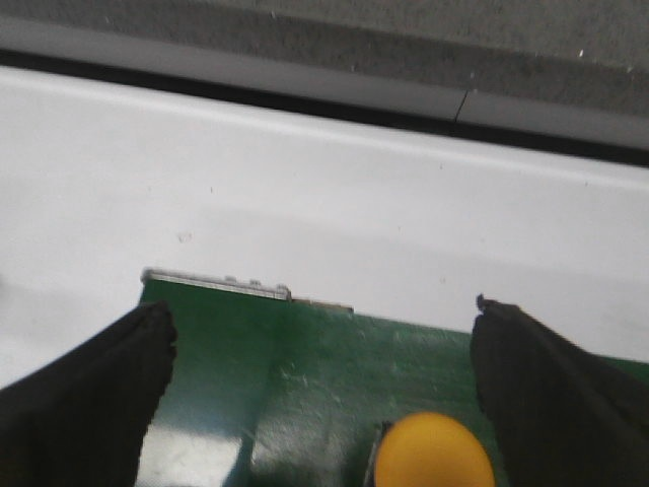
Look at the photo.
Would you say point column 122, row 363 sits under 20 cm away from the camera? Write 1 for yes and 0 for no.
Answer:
1
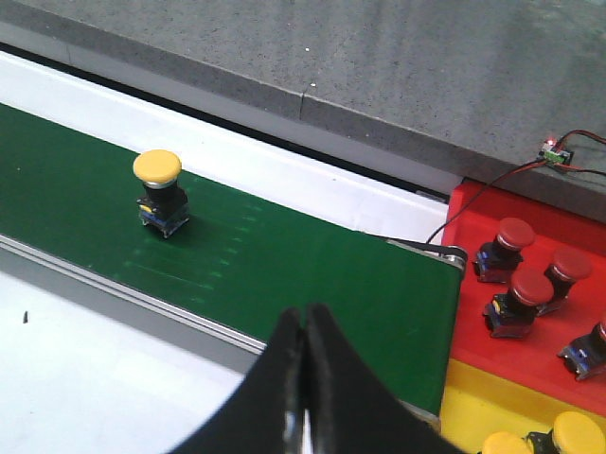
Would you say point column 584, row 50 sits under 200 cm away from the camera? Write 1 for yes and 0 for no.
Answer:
1
